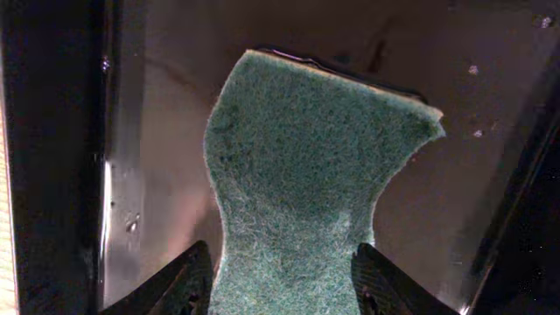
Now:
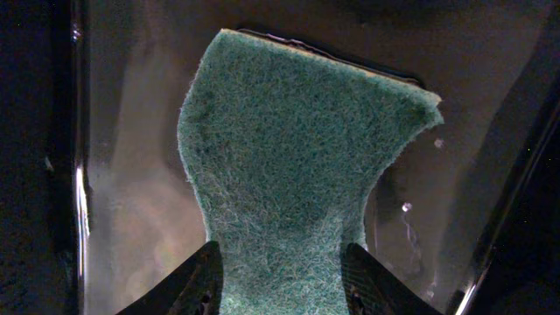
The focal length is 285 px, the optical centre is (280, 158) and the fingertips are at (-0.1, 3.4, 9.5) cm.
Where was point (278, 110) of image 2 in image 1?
[296, 123]
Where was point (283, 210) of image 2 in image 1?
[299, 214]
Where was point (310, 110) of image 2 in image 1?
[325, 123]
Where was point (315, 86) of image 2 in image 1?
[330, 102]
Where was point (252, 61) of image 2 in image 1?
[274, 79]
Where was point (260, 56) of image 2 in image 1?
[282, 75]
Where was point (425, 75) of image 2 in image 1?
[428, 92]
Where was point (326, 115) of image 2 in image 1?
[340, 128]
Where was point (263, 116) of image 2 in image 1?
[283, 128]
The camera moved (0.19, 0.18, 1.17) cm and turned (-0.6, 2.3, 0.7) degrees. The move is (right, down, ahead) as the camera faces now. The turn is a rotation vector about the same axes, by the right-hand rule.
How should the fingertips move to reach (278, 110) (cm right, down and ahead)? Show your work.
Match in image 1: (296, 123)
Lens distortion: small
Without the rotation = (296, 123) rotated by (0.6, -2.3, -0.7) degrees = (284, 120)
Shift in y = 120 − 110 = 10 px
Pixels from centre = 120 − 158 = -38 px
Depth = (focal length × move down − pixels from centre × move ahead) ÷ shift = (285 × 0.18 − (-38) × 1.17) ÷ 10 = (51.3 − (-44.46)) ÷ 10 = 95.76 ÷ 10 = 9.6 cm
Right of the camera = (x − centre x) × depth ÷ focal length = (278 − 280) × 9.6 ÷ 285 = -0.1 cm
Down from the camera = (y − centre y) × depth ÷ focal length = (110 − 158) × 9.6 ÷ 285 = -1.6 cm
From the fingertips = (right, down, depth) − fingertips = (-0.1, -1.6, 9.6) − (-0.1, 3.4, 9.5) = (0.0, -5.0, 0.1) cm
Is that point where the fingertips would close? no
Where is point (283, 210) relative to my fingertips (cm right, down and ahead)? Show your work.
Match in image 1: (299, 214)
Lens distortion: small
Without the rotation = (299, 214) rotated by (0.6, -2.3, -0.7) degrees = (288, 211)
Shift in x = 288 − 283 = 5 px, too small to triangulate
Depth by eye ≈ 11.1 cm
Right of the camera = (x − centre x) × depth ÷ focal length = (283 − 280) × 11.1 ÷ 285 = 0.1 cm
Down from the camera = (y − centre y) × depth ÷ focal length = (210 − 158) × 11.1 ÷ 285 = 2.0 cm
From the fingertips = (right, down, depth) − fingertips = (0.1, 2.0, 11.1) − (-0.1, 3.4, 9.5) = (0.2, -1.4, 1.6) cm
Is that point where the fingertips would close? no
